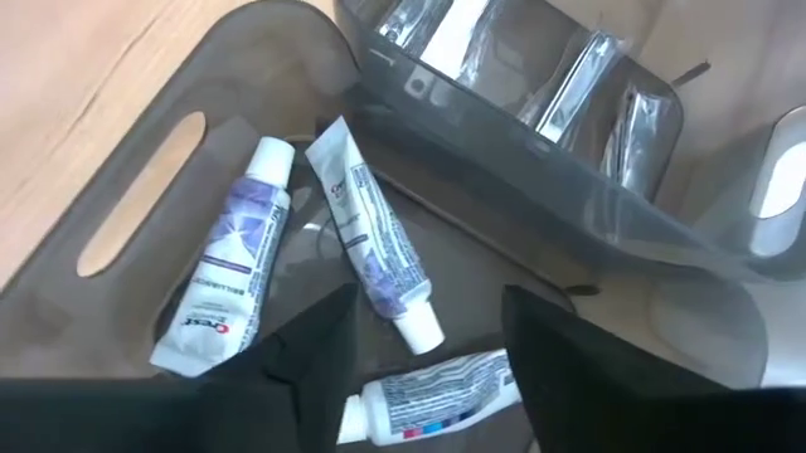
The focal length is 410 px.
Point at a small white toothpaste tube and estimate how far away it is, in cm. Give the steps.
Position in the image: (210, 332)
Edges: (206, 247), (268, 276)
Size in the image = sqrt((268 - 206)^2 + (276 - 247)^2) = 68 px
Physical size ≈ 2.6 cm
Distance = focal length * physical size / size in the image = 410 * 2.6 / 68 = 15.7 cm
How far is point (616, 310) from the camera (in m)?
0.194
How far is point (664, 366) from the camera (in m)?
0.061
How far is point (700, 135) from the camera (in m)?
0.225
